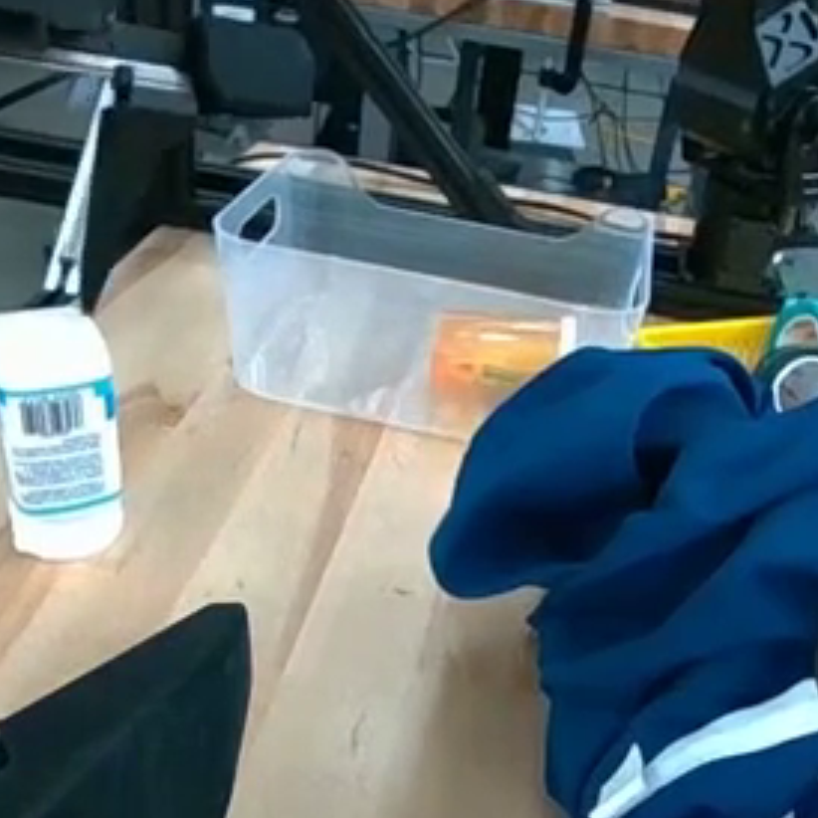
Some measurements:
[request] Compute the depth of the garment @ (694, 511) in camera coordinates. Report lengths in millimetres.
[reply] Approximately 221 mm.
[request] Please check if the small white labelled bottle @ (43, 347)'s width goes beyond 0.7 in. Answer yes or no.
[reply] Yes
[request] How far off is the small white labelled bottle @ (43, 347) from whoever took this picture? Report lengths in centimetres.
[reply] 32.2 cm from the camera.
